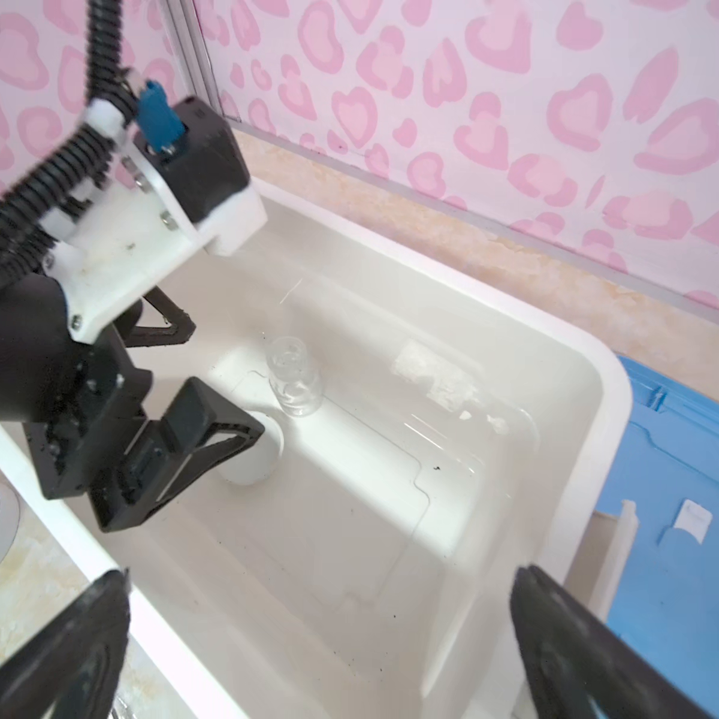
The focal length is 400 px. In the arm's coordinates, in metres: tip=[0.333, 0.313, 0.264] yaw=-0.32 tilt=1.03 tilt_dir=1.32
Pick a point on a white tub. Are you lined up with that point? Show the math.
White tub: pixel (320, 595)
Spot straight below the gripper: (352, 619)
Error right in the image: about -0.025 m
Error up in the image: about 0.015 m
Image right, in the arm's axes = (cos(yaw), sin(yaw)) = (cos(-0.32), sin(-0.32)) = (0.949, -0.315)
Image up, in the arm's axes = (-sin(yaw), cos(yaw)) = (0.315, 0.949)
Move = error right * image right + error up * image up = -0.025 * (0.949, -0.315) + 0.015 * (0.315, 0.949) = (-0.019, 0.022) m
New position = tip + move = (0.333, 0.313) + (-0.019, 0.022) = (0.314, 0.335) m
Length of the move = sqrt((-0.019)^2 + 0.022^2) = 0.029 m
Lined up (within 0.02 m)? 0.029 >= 0.02, so no
